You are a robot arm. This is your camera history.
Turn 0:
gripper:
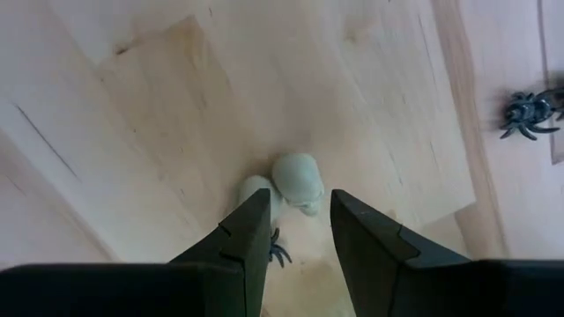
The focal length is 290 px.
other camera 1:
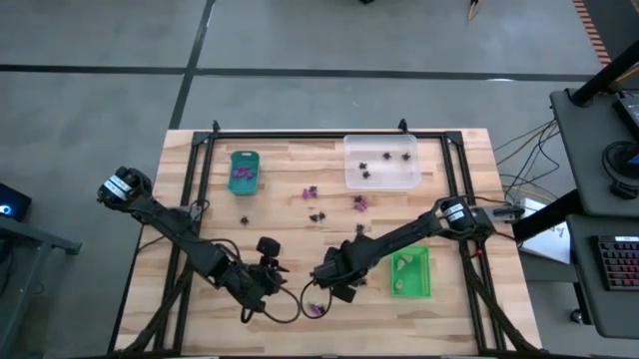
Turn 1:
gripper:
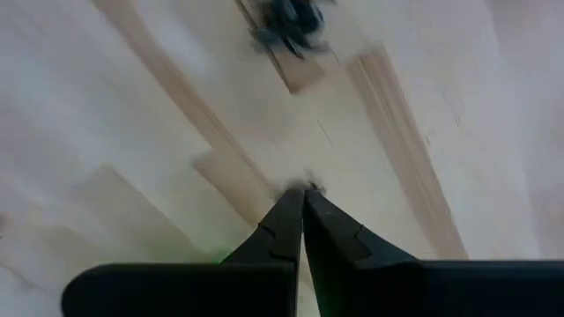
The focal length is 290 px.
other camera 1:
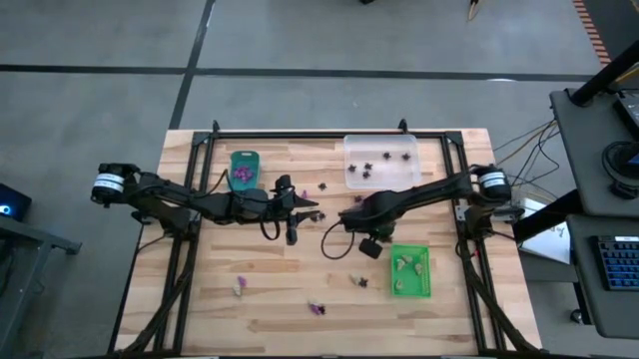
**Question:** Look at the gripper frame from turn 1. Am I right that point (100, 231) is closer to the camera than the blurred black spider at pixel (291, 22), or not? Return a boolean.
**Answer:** False

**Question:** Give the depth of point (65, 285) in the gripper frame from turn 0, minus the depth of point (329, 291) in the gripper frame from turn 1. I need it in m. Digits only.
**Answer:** -0.042

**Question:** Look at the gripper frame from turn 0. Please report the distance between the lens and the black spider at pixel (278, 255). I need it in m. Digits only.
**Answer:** 0.148

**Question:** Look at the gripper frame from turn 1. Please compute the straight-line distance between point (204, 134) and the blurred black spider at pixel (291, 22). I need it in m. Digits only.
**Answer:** 0.059

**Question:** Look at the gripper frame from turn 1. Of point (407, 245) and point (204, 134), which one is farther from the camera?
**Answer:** point (407, 245)

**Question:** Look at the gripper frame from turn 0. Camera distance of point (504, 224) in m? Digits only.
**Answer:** 0.161

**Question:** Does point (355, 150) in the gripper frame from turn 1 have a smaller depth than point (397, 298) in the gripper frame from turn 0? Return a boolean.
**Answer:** False

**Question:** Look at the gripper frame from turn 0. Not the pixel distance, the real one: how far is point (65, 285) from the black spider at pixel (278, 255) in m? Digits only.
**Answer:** 0.122

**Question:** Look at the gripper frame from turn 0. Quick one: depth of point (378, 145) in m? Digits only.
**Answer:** 0.134

